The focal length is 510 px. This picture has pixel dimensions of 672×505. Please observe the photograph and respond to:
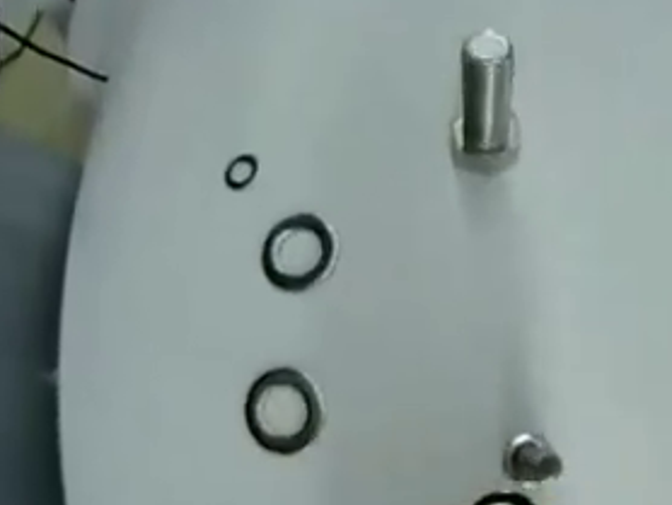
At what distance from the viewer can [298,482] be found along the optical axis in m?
0.194

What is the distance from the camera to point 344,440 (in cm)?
19.5

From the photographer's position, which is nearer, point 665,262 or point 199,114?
point 665,262

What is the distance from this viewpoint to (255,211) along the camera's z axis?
24.3 cm

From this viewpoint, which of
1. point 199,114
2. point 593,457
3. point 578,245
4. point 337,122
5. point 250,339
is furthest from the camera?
point 199,114

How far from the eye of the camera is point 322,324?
8.42 inches

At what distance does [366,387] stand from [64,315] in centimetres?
17.8

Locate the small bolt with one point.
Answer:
(530, 457)

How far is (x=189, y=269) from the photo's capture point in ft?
0.795

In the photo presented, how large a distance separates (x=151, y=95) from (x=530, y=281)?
9.70 inches

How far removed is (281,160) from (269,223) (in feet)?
0.109

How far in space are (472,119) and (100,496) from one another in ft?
0.808

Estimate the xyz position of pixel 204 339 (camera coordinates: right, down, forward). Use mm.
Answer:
(-61, 38, 228)

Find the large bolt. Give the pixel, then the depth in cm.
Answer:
[489, 102], 18.2 cm

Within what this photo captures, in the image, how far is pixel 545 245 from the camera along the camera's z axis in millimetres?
200

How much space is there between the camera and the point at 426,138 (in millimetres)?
233

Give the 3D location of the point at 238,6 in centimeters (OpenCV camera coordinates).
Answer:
(-7.3, -15.9, 30.6)

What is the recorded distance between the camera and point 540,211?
0.206m

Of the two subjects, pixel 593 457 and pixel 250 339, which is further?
pixel 250 339
